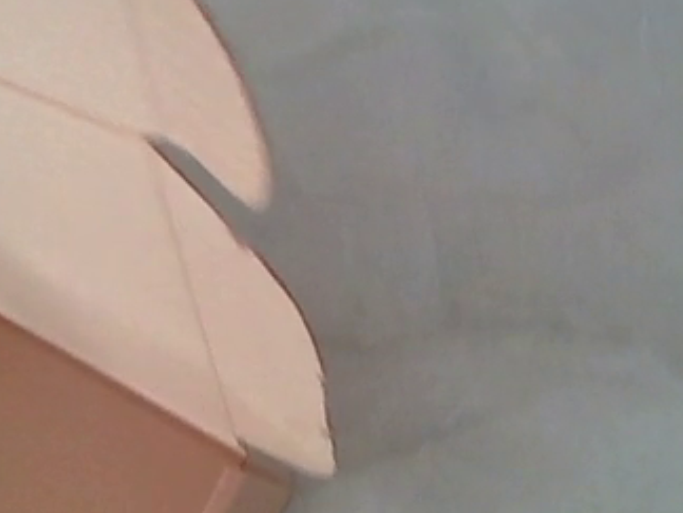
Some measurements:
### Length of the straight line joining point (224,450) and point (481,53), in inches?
~6.2 in

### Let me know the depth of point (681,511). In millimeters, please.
~218 mm

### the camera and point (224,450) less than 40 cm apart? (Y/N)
Y

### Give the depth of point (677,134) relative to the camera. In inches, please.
~10.1 in

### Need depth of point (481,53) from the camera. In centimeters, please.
~28.5 cm

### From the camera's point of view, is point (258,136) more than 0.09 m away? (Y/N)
Y

